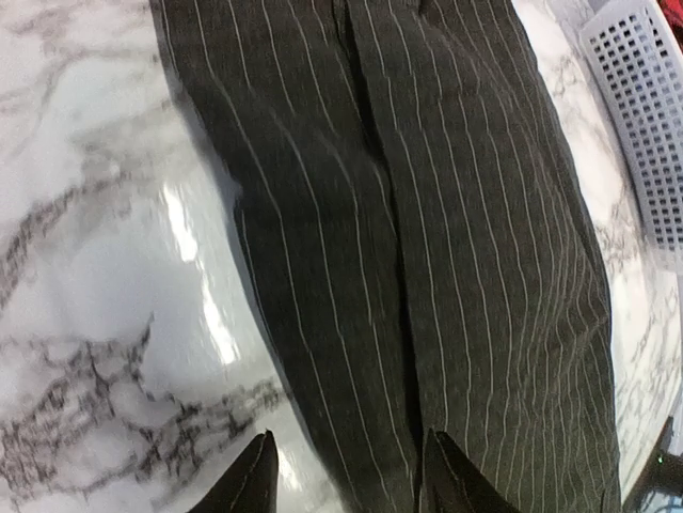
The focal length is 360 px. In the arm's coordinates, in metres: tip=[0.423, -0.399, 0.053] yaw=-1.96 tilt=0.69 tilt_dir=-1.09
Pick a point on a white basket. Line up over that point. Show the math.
White basket: at (622, 31)
Going straight down, the gripper lands at: (305, 414)
Error right in the image ≈ 0.286 m
Error up in the image ≈ 0.278 m
Image right, in the arm's axes = (cos(yaw), sin(yaw)) = (cos(-1.96), sin(-1.96)) = (-0.379, -0.925)
Image up, in the arm's axes = (-sin(yaw), cos(yaw)) = (0.925, -0.379)
Move = error right * image right + error up * image up = 0.286 * (-0.379, -0.925) + 0.278 * (0.925, -0.379) = (0.149, -0.370) m
Target = tip + move = (0.423, -0.399) + (0.149, -0.370) = (0.572, -0.769) m
Length of the move = sqrt(0.149^2 + (-0.370)^2) = 0.399 m
Lined up before moving (within 0.02 m)? 0.399 >= 0.02, so no
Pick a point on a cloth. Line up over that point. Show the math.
Cloth: at (411, 283)
Going straight down, the gripper lands at: (305, 414)
Error right in the image ≈ 0.040 m
Error up in the image ≈ 0.049 m
Image right, in the arm's axes = (cos(yaw), sin(yaw)) = (cos(-1.96), sin(-1.96)) = (-0.379, -0.925)
Image up, in the arm's axes = (-sin(yaw), cos(yaw)) = (0.925, -0.379)
Move = error right * image right + error up * image up = 0.040 * (-0.379, -0.925) + 0.049 * (0.925, -0.379) = (0.030, -0.056) m
Target = tip + move = (0.423, -0.399) + (0.030, -0.056) = (0.453, -0.455) m
Length of the move = sqrt(0.030^2 + (-0.056)^2) = 0.064 m
Lined up before moving (within 0.02 m)? 0.064 >= 0.02, so no
